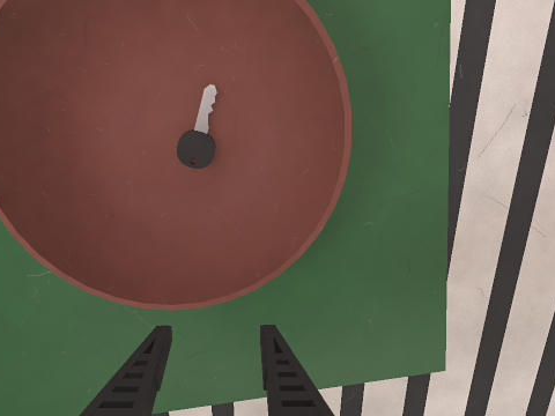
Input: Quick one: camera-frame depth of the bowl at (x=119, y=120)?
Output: approx. 20.3cm
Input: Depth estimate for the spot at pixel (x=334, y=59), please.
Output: approx. 16.8cm
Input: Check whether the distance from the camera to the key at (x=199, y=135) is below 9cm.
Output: no
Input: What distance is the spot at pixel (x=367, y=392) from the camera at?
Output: approx. 28.5cm
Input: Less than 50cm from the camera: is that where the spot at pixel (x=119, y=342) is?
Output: yes
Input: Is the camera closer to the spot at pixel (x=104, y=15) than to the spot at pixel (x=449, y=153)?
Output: yes
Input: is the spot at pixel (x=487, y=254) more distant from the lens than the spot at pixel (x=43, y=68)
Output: yes
